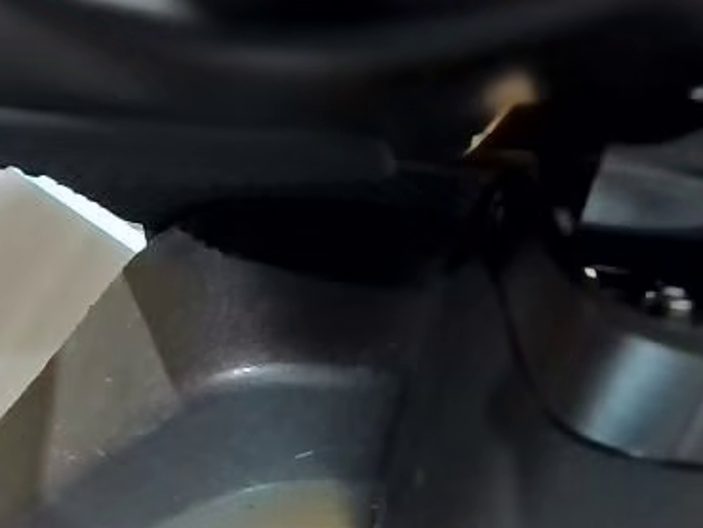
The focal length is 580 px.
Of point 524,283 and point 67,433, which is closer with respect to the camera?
point 524,283

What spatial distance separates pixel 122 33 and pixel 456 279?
4.5cm

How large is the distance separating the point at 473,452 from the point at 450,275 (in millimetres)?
23

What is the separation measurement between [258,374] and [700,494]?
0.170 feet

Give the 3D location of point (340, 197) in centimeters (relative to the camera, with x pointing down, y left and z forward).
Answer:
(-0.8, 0.2, 7.9)

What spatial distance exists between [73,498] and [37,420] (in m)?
0.02

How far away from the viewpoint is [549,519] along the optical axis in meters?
0.06

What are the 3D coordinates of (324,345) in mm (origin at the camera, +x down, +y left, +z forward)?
(11, 4, 77)

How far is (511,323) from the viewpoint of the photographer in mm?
63

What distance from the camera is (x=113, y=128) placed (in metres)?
0.06

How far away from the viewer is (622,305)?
54 mm

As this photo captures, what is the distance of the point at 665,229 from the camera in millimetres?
59

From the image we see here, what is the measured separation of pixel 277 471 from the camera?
3.26 inches

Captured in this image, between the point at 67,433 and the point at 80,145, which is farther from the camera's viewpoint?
the point at 67,433

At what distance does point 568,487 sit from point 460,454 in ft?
0.04

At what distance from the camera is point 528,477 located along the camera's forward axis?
60 mm

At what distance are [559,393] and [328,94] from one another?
1.43 inches

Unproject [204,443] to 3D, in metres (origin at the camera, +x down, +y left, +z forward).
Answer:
(0.026, 0.021, 0.080)

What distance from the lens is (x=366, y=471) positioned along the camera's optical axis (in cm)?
8.3

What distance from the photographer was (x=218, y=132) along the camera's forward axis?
5.9 centimetres

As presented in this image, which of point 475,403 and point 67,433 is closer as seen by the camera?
point 475,403
